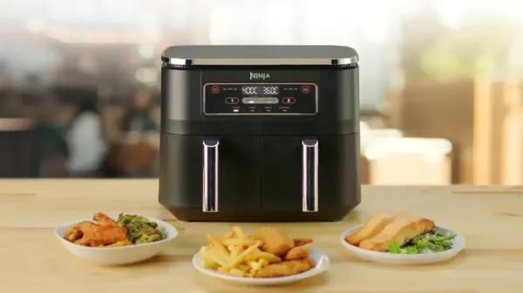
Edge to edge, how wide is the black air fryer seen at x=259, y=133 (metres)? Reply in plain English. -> Roughly 0.38 m.
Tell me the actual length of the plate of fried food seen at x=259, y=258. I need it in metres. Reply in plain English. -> About 0.22 m, I think.
